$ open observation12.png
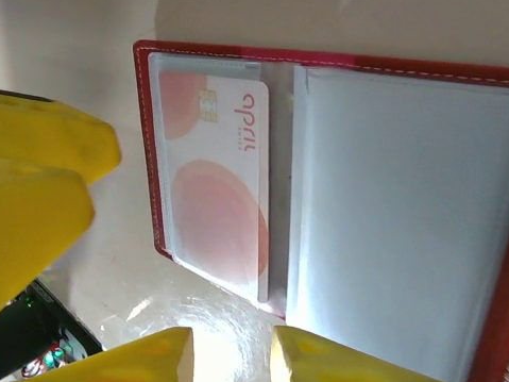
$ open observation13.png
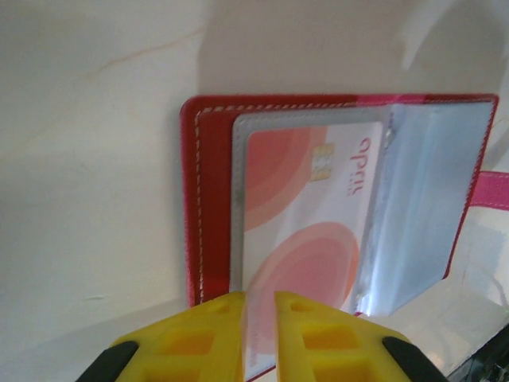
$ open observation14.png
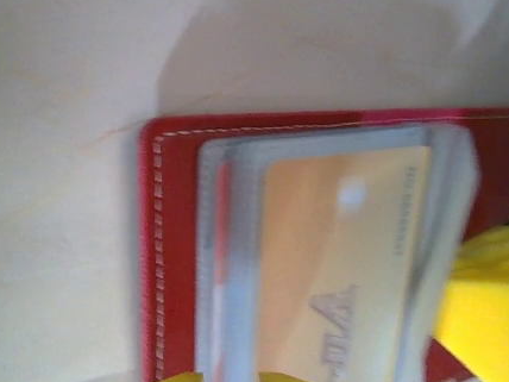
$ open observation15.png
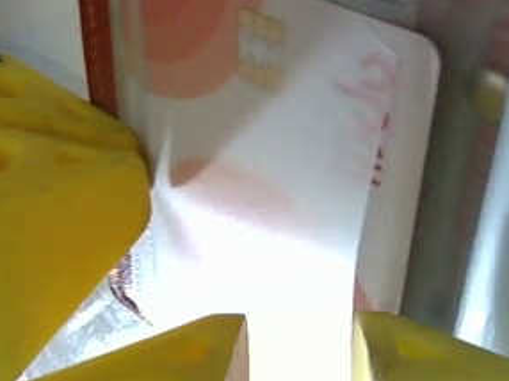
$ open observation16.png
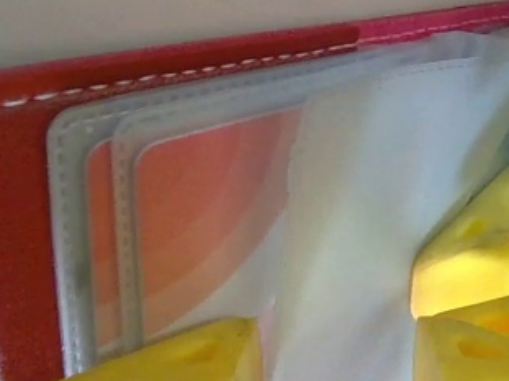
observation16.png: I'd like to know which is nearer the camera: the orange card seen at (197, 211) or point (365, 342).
the orange card seen at (197, 211)
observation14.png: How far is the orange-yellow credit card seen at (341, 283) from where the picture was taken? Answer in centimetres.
12.0 centimetres
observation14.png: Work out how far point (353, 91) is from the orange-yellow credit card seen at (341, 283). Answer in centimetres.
4.9 centimetres
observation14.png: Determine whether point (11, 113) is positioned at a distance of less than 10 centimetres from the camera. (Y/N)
Y
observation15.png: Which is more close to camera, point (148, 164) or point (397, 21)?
point (397, 21)
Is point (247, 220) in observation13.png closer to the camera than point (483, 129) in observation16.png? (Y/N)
Y
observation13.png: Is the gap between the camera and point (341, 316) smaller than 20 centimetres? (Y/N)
Y
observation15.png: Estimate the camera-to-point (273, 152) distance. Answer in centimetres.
10.5 centimetres
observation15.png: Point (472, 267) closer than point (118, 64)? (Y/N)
Y
